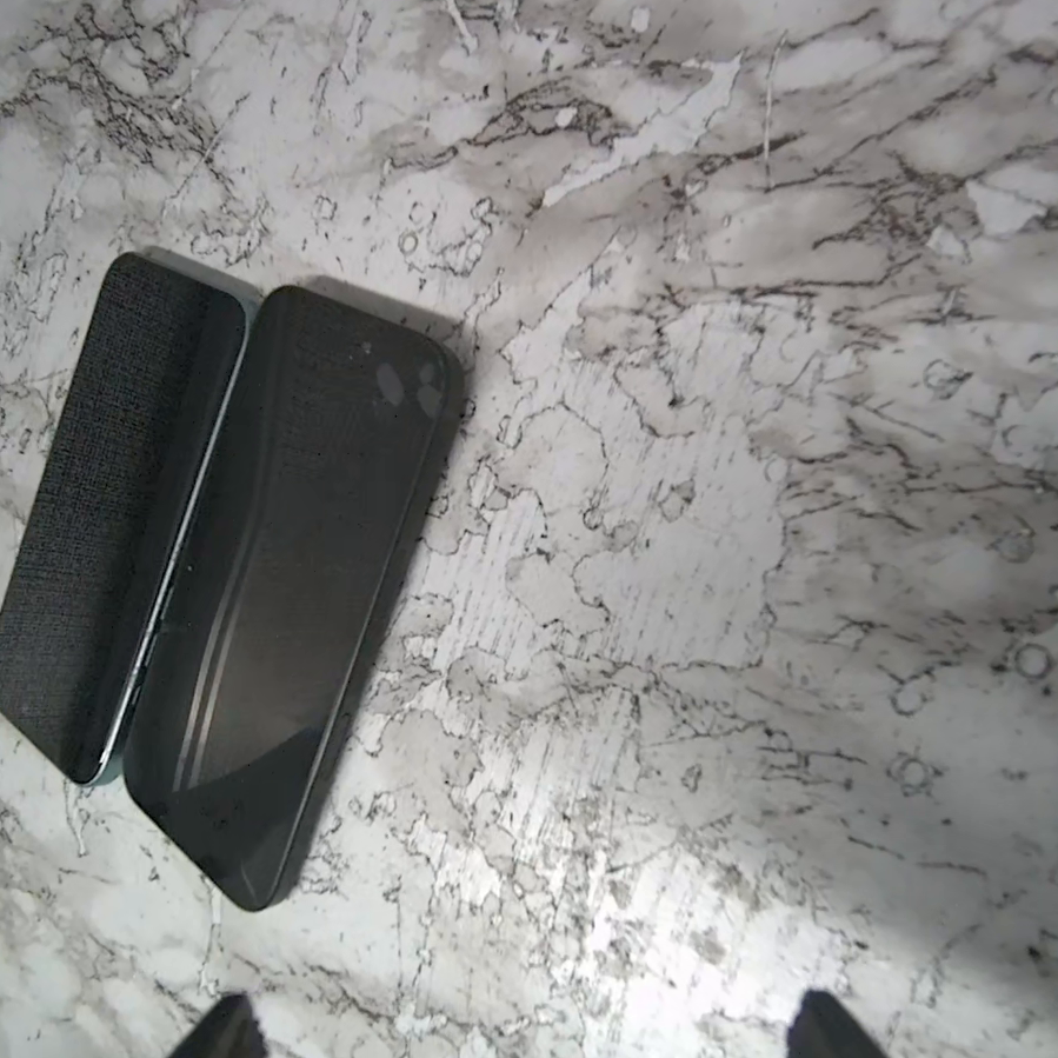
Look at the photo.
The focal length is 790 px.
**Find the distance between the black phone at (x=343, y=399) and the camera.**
approx. 19.8 cm

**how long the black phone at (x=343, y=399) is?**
approx. 14.6 cm

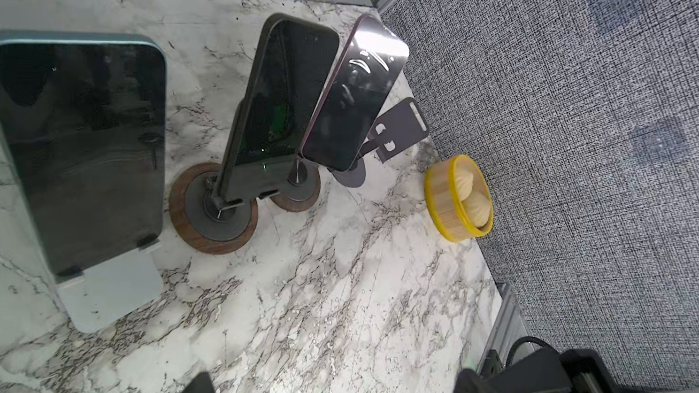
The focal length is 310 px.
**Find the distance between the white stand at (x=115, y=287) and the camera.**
approx. 25.7 cm

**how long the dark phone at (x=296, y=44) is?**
approx. 14.6 cm

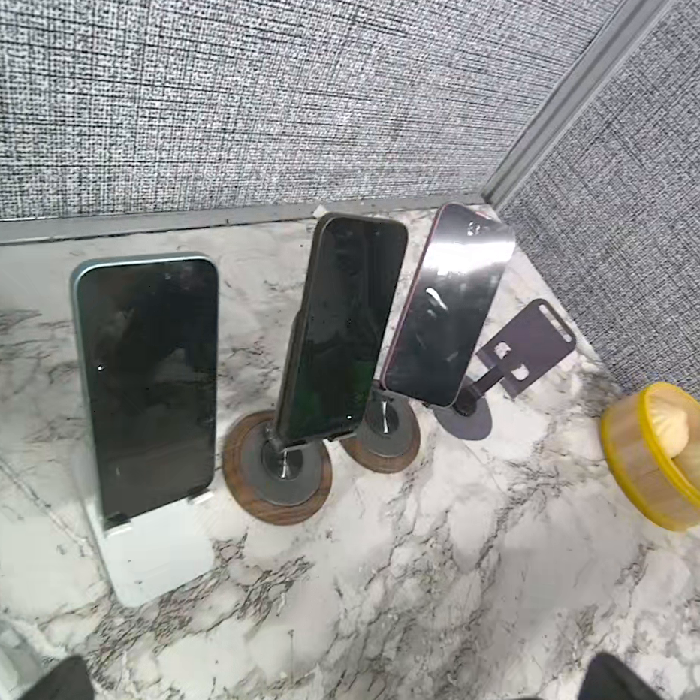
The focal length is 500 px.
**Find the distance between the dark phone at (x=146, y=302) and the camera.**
approx. 24.5 cm

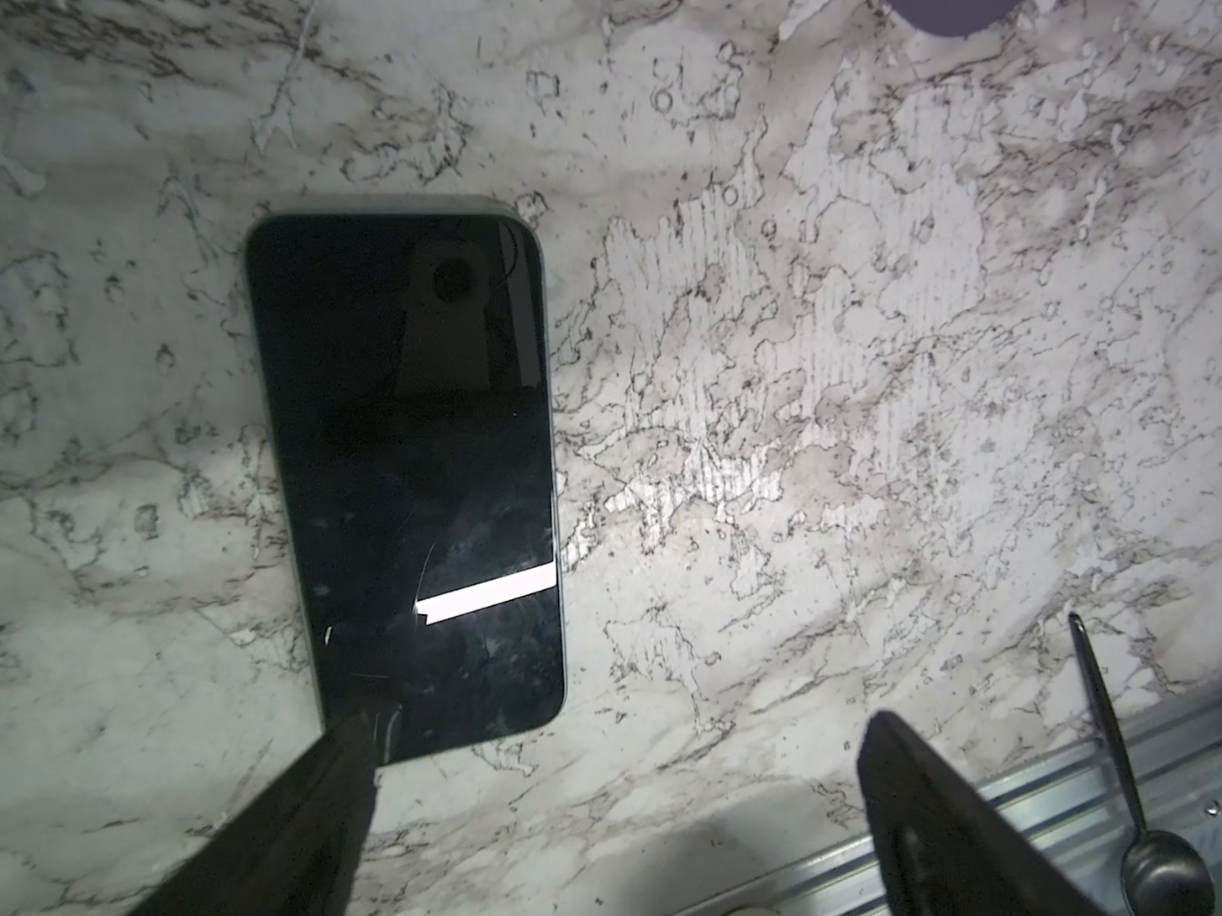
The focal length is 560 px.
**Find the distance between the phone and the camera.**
approx. 14.1 cm

